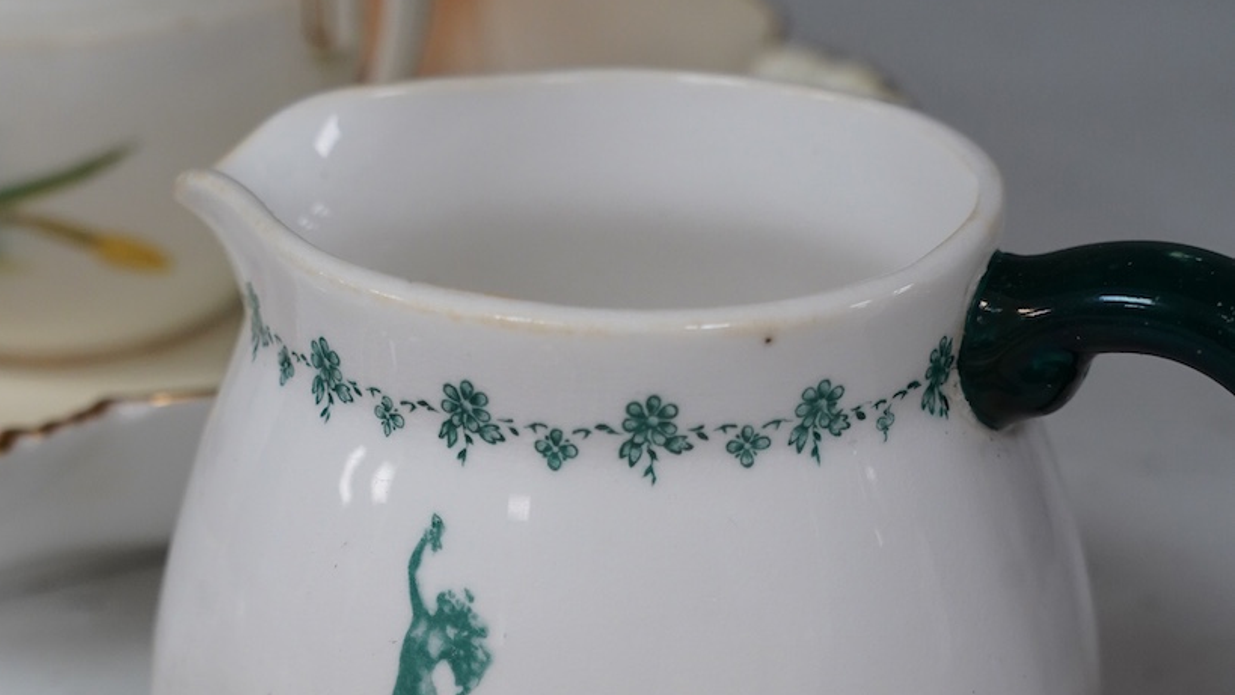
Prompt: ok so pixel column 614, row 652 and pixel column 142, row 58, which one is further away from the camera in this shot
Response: Pixel column 142, row 58.

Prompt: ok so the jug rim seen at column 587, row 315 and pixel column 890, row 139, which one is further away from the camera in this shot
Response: Pixel column 890, row 139.

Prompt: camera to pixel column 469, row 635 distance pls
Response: About 315mm.

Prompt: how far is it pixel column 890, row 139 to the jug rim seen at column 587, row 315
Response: About 65mm.

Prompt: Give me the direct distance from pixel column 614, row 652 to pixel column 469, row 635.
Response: About 15mm.

